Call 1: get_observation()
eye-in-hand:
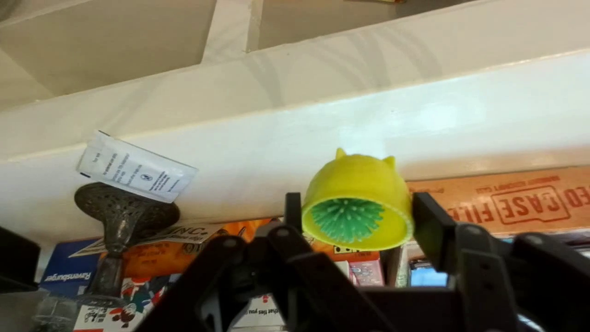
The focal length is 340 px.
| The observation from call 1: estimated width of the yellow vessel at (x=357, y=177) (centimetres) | 5 |
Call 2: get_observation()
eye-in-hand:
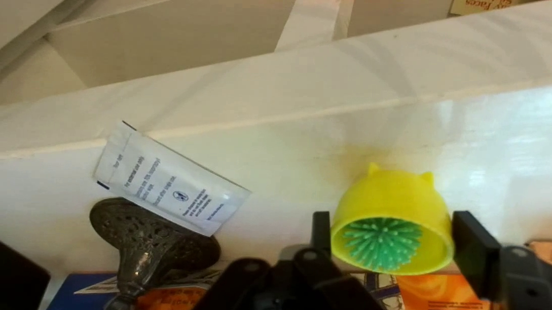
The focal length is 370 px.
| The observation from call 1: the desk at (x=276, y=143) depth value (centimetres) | 25 |
